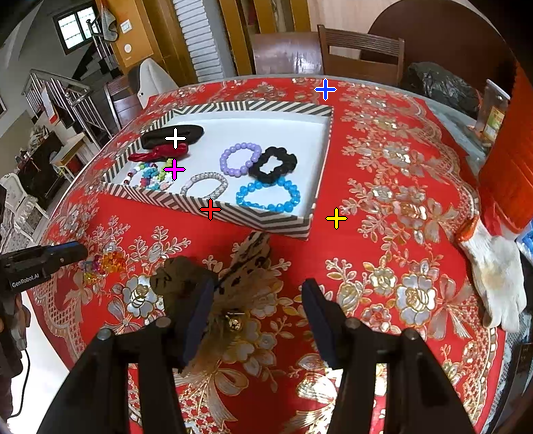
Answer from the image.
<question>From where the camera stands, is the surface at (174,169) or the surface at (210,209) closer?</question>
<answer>The surface at (210,209).</answer>
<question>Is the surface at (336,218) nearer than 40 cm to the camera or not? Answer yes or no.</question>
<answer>Yes.</answer>
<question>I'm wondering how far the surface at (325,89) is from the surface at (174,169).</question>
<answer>Approx. 40.0 cm.</answer>
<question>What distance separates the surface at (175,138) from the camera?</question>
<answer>Approx. 30.9 cm.</answer>
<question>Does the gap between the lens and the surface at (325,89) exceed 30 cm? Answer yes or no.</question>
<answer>Yes.</answer>
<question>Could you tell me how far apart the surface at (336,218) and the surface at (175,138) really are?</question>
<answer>Approx. 27.9 cm.</answer>
